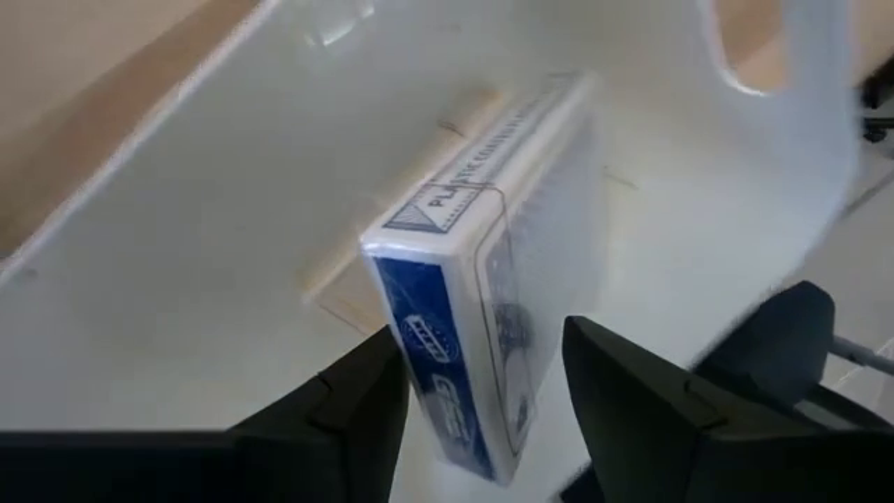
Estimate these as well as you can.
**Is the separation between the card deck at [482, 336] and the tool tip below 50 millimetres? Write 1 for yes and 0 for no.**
1

